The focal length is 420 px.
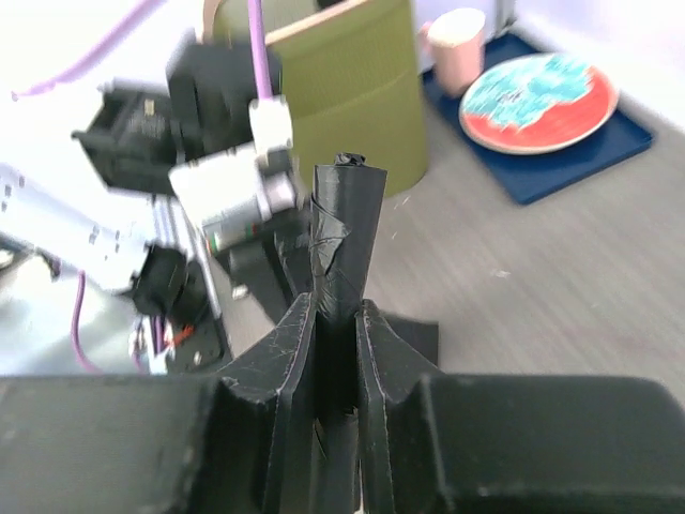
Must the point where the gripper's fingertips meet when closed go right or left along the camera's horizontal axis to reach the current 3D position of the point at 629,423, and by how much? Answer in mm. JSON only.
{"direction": "right", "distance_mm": 25}

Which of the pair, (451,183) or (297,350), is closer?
(297,350)

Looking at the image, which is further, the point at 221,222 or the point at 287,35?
the point at 287,35

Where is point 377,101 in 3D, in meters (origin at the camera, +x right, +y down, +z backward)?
(0.040, -0.190, -0.511)

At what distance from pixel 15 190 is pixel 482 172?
58.7 centimetres

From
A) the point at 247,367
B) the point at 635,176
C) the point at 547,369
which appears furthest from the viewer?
the point at 635,176

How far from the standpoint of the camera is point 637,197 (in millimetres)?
541

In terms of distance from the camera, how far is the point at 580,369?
0.45 metres

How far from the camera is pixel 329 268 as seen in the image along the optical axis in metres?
0.12

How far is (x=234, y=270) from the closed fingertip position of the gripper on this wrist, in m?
0.13

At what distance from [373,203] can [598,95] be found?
0.66m

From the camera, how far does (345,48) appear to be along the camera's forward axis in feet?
1.44

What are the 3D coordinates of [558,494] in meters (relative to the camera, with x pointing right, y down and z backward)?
(0.015, 0.016, -0.029)

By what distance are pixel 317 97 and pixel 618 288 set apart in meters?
0.42

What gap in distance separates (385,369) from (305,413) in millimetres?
20

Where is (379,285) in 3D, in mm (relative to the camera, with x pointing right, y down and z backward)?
(49, 40, -584)

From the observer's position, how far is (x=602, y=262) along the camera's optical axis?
0.51 metres

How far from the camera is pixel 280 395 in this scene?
6.2cm

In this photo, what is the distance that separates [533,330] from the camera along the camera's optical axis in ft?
1.61

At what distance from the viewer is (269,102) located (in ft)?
0.73

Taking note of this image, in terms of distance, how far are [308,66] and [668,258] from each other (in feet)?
1.54

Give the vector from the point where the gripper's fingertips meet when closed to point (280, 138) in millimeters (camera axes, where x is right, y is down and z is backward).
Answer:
(-30, -80, -70)

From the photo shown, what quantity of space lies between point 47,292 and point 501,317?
80.0 cm

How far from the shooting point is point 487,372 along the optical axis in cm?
48.2

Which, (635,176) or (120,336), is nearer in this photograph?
(635,176)

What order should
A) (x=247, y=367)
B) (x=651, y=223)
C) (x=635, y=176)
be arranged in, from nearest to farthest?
(x=247, y=367), (x=651, y=223), (x=635, y=176)

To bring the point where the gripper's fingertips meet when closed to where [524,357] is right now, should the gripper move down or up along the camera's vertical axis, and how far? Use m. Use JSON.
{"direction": "down", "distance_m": 0.097}
